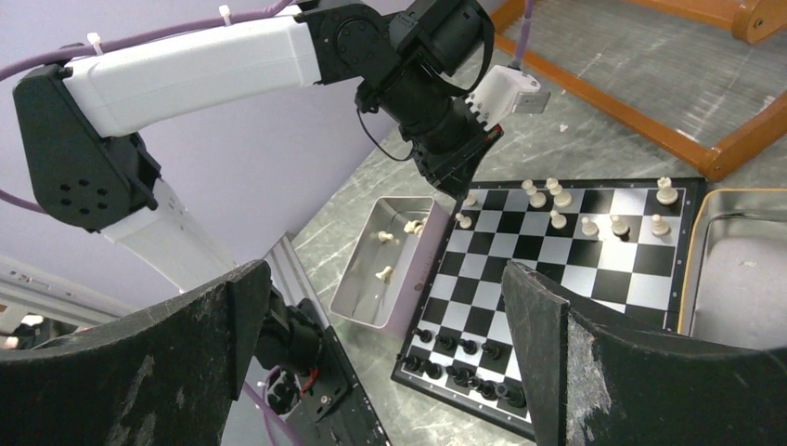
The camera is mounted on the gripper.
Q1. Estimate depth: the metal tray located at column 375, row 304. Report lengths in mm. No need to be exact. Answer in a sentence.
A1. In camera coordinates, the metal tray located at column 375, row 304 has a depth of 581 mm.

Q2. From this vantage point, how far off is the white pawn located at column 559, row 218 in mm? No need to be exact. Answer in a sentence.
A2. The depth of the white pawn located at column 559, row 218 is 452 mm.

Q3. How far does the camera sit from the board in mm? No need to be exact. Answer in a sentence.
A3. From where the picture was taken, the board is about 387 mm away.

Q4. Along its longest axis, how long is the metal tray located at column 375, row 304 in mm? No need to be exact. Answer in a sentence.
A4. The true length of the metal tray located at column 375, row 304, not its pixel size, is 199 mm.

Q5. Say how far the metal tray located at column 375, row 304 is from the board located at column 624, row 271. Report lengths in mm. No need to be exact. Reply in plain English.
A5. Straight-line distance, the metal tray located at column 375, row 304 to the board located at column 624, row 271: 326 mm.

